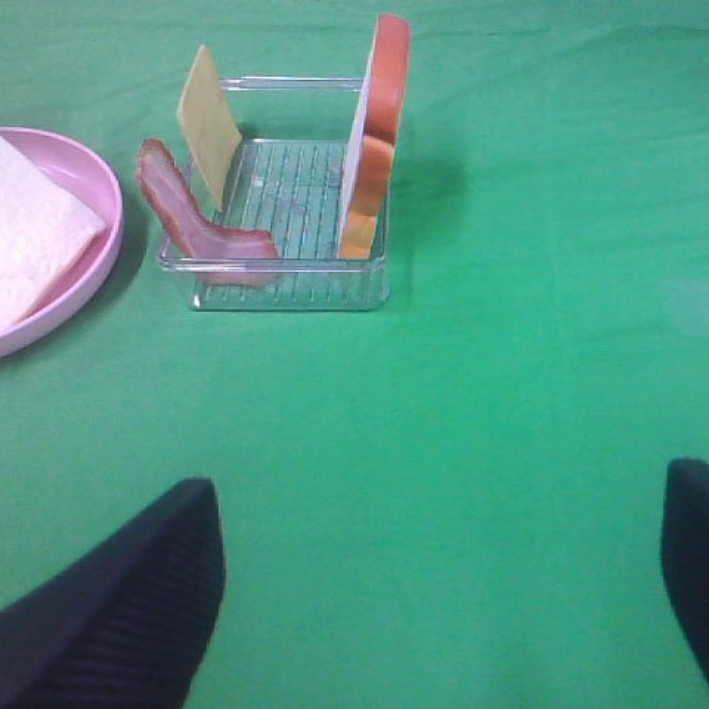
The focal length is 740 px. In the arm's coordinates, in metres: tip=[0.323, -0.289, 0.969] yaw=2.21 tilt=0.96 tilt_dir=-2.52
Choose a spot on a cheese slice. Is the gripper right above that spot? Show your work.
Cheese slice: pixel (25, 229)
Spot straight below the gripper: below the image
Offset right in the image ≈ -0.239 m
Offset up in the image ≈ 0.276 m
Image right, in the arm's axes = (cos(yaw), sin(yaw)) = (cos(2.21), sin(2.21)) = (-0.597, 0.803)
Image up, in the arm's axes = (-sin(yaw), cos(yaw)) = (-0.803, -0.597)
Move = offset right * image right + offset up * image up = -0.239 * (-0.597, 0.803) + 0.276 * (-0.803, -0.597) = (-0.079, -0.357) m
Goal = tip + move = (0.323, -0.289) + (-0.079, -0.357) = (0.244, -0.646) m
Distance to move = sqrt((-0.079)^2 + (-0.357)^2) = 0.366 m
Lined up (within 0.02 m)? 0.366 >= 0.02, so no
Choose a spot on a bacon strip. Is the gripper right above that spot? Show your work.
Bacon strip: pixel (200, 237)
Spot straight below the gripper: below the image
Offset right in the image ≈ -0.130 m
Offset up in the image ≈ 0.269 m
Image right, in the arm's axes = (cos(yaw), sin(yaw)) = (cos(2.21), sin(2.21)) = (-0.597, 0.803)
Image up, in the arm's axes = (-sin(yaw), cos(yaw)) = (-0.803, -0.597)
Move = offset right * image right + offset up * image up = -0.130 * (-0.597, 0.803) + 0.269 * (-0.803, -0.597) = (-0.138, -0.265) m
Goal = tip + move = (0.323, -0.289) + (-0.138, -0.265) = (0.185, -0.554) m
Distance to move = sqrt((-0.138)^2 + (-0.265)^2) = 0.299 m
Lined up (within 0.02 m)? 0.299 >= 0.02, so no
